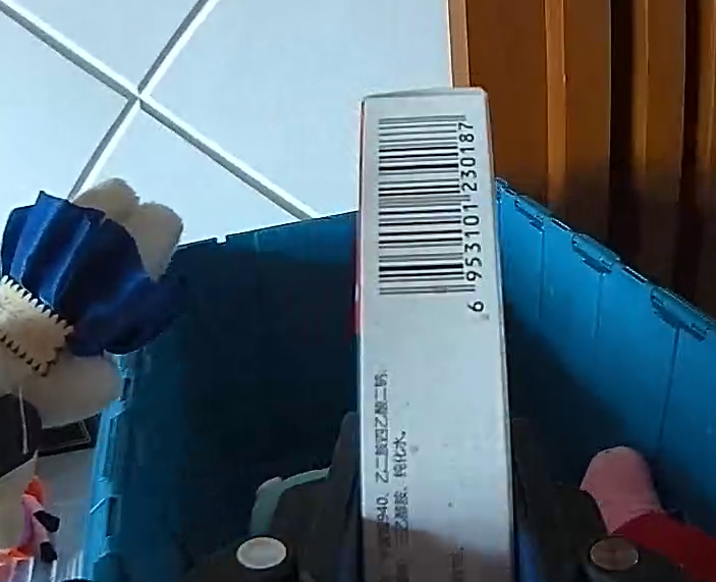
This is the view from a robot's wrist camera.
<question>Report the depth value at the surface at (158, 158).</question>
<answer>83.1cm</answer>
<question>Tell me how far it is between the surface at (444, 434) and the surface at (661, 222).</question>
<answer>95.9cm</answer>
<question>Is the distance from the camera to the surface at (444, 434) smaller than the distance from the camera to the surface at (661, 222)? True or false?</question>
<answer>true</answer>
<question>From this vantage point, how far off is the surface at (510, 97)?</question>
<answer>80.9cm</answer>
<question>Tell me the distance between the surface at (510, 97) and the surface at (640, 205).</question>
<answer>27.5cm</answer>
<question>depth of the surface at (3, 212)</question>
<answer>79.5cm</answer>
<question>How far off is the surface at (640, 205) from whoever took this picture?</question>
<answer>89.0cm</answer>
